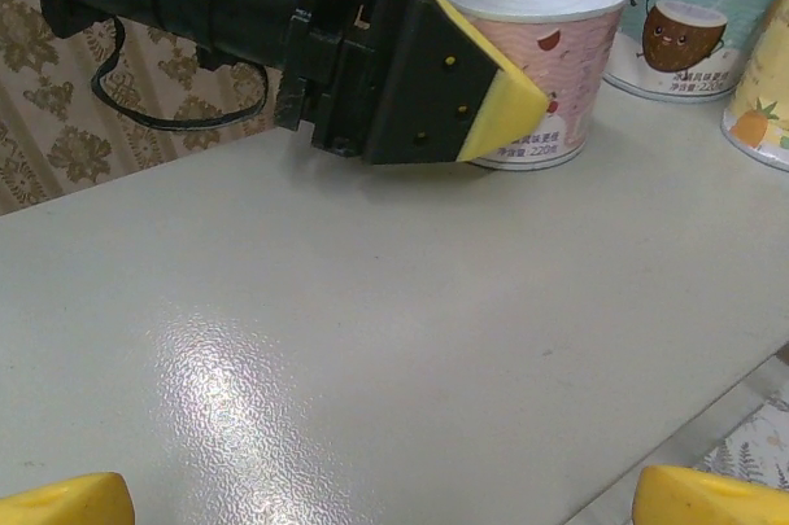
Input: If the pink-labelled can at column 557, row 35 were pushed straight toward the coconut can at column 683, row 43, which way would it move from the camera's view, right or left?
Output: Right
Input: Looking from the camera, where would a wedge on the pink-labelled can at column 557, row 35 stop it from drifting sideways into the coconut can at column 683, row 43, left or right?
Output: Right
